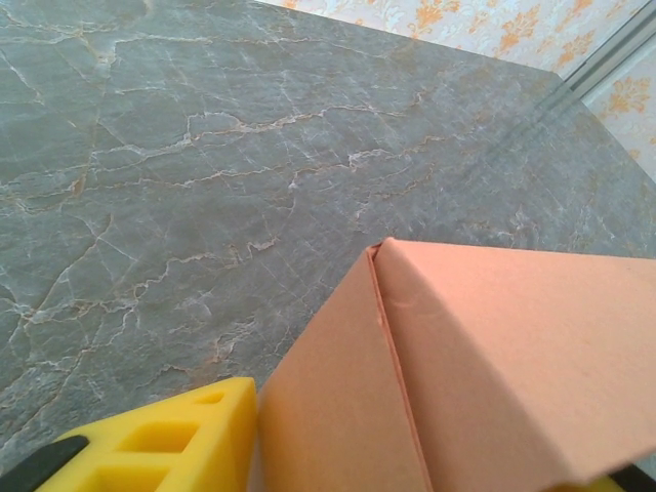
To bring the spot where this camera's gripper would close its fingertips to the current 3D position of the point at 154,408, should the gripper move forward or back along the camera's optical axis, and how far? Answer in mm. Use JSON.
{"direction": "back", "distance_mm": 20}

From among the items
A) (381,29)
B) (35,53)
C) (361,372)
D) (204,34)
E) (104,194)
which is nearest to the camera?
(361,372)

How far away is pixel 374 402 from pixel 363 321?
0.52 inches

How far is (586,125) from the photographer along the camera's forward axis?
500 mm

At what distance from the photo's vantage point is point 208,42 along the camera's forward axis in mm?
240

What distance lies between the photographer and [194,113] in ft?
0.666

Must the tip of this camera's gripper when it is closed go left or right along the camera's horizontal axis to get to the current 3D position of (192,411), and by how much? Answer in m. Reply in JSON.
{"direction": "left", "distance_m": 0.025}

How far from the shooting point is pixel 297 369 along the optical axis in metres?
0.090

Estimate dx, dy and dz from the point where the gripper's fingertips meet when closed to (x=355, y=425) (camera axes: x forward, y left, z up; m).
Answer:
(-0.025, -0.004, 0.004)

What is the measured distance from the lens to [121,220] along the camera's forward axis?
155 mm

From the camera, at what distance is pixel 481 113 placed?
1.209 feet

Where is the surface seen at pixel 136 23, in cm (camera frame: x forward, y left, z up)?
(22.1, 10.3, 12.4)

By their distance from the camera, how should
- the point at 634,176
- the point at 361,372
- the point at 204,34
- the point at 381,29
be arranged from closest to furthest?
the point at 361,372
the point at 204,34
the point at 381,29
the point at 634,176

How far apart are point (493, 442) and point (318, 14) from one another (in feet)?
1.163

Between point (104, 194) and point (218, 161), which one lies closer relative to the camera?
point (104, 194)

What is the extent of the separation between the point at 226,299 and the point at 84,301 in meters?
0.048

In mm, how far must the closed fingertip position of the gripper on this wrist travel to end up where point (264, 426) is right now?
20

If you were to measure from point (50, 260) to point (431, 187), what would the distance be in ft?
0.697

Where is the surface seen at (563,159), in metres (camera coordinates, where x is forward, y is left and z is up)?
(0.399, -0.239, 0.087)

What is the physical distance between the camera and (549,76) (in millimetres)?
542

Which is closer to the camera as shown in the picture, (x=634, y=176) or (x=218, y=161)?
(x=218, y=161)

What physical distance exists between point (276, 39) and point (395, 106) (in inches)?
3.83

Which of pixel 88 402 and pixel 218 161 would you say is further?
pixel 218 161

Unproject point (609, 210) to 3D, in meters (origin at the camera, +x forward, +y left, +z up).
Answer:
(0.381, -0.273, 0.035)

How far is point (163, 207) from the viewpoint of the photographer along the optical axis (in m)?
0.166

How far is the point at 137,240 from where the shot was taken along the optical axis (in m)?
0.154

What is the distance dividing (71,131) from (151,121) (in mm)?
34
